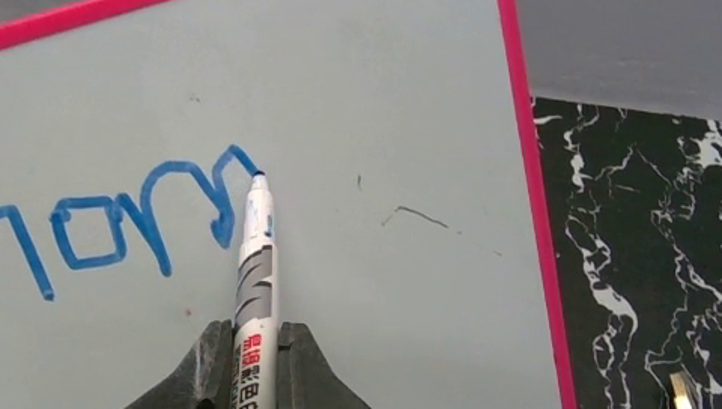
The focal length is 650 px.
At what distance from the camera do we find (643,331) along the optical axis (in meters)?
0.396

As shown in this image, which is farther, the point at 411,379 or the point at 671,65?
the point at 671,65

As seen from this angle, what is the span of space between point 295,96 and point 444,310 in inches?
3.14

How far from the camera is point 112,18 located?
0.521ft

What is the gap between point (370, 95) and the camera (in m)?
0.184

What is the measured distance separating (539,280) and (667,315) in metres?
0.233

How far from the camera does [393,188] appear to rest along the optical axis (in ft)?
0.626

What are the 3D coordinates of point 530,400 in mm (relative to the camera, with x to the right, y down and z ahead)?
(57, 66, 221)

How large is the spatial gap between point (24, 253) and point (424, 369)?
0.403 ft

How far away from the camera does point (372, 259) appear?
19.2 centimetres

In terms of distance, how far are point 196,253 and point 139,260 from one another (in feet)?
0.051

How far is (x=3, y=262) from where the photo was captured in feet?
0.517

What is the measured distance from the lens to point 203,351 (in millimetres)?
117

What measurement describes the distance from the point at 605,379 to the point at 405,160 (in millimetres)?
250

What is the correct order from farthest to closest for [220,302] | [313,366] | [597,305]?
1. [597,305]
2. [220,302]
3. [313,366]

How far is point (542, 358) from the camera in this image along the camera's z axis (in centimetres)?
21.9

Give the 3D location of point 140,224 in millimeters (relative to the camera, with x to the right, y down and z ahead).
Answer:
(-59, 5, 168)

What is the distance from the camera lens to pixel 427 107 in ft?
0.625

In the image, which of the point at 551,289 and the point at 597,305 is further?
the point at 597,305

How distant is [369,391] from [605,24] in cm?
37.6

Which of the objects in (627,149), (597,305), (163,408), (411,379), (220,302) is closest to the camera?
(163,408)

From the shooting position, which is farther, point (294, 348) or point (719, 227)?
point (719, 227)

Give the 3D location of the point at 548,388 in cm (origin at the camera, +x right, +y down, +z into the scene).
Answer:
(6.3, 6.2, 22.2)
